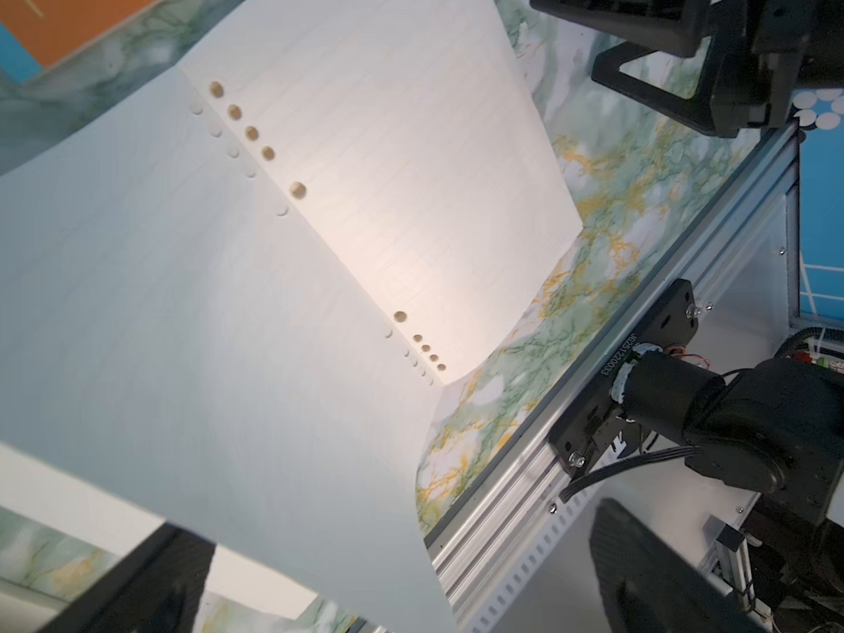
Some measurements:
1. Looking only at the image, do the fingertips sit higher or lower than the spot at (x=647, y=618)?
The fingertips are higher in the image.
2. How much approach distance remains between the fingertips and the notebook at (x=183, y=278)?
Around 9.4 cm to go.
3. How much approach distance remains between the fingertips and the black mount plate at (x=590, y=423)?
Around 19.8 cm to go.
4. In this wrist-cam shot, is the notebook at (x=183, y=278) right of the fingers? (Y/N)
N
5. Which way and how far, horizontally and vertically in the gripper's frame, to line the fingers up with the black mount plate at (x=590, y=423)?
It's 17.3 cm to the right and 15.7 cm down.
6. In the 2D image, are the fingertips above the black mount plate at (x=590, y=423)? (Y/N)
N.
